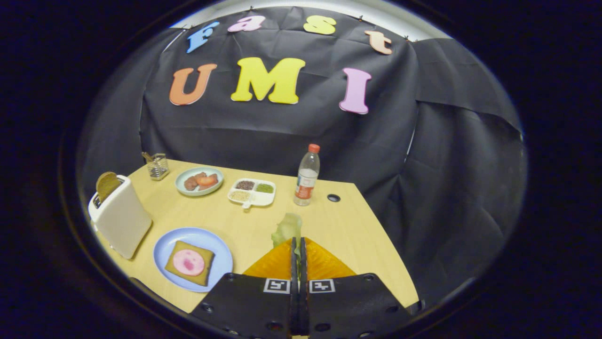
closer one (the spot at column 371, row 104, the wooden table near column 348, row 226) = the wooden table near column 348, row 226
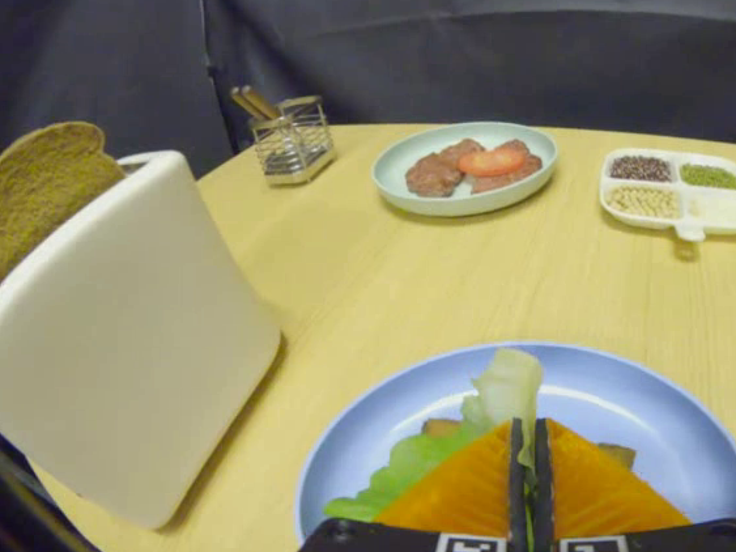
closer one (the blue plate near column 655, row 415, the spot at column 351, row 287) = the blue plate near column 655, row 415
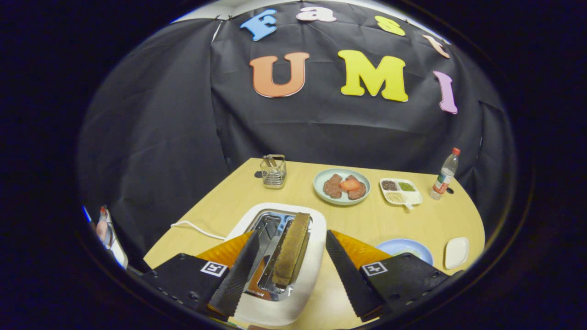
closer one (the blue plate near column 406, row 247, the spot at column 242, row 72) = the blue plate near column 406, row 247
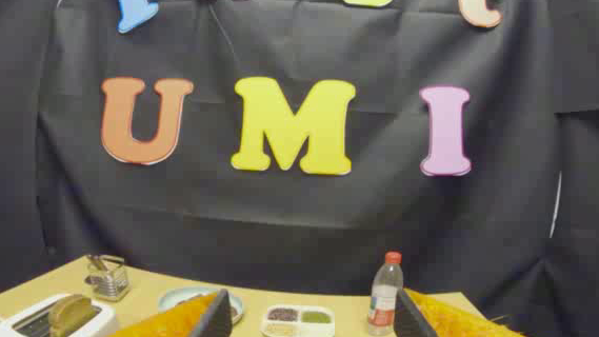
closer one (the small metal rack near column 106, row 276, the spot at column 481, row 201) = the small metal rack near column 106, row 276
